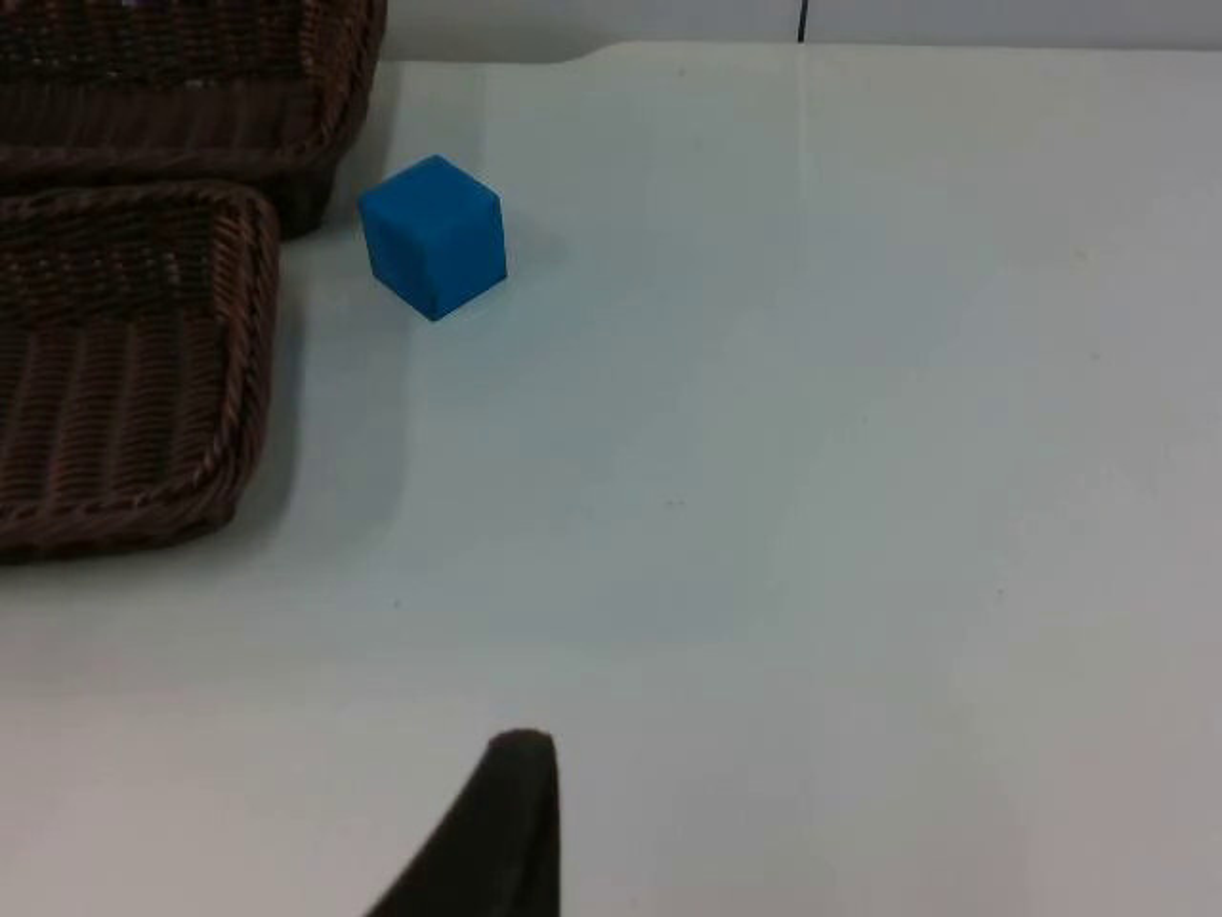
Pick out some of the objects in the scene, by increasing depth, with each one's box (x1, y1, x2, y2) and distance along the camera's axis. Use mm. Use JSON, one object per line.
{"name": "blue cube", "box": [359, 157, 508, 321], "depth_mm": 535}
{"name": "brown wicker basket", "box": [0, 183, 279, 562], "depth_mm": 549}
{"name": "brown wicker basket", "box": [0, 0, 386, 237], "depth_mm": 665}

